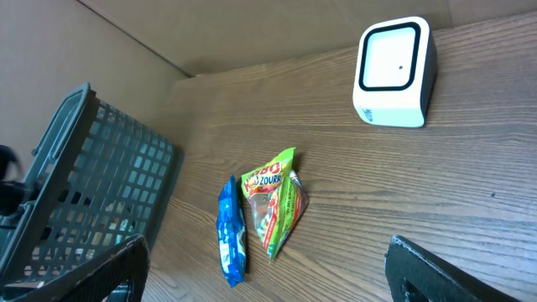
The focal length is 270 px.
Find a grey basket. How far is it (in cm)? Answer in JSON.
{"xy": [106, 164], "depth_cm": 58.5}
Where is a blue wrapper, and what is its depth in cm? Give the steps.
Position in the image: (230, 221)
Endpoints: (225, 185), (237, 282)
Apparent size = √((237 - 225)² + (282 - 185)²) = 98 px
True size ≈ 17.0 cm
Distance from the camera = focal length × true size / apparent size = 270 × 17.0 / 98 = 46.8 cm
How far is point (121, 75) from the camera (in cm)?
93.1
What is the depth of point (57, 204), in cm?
51.2
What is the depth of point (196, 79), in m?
0.887
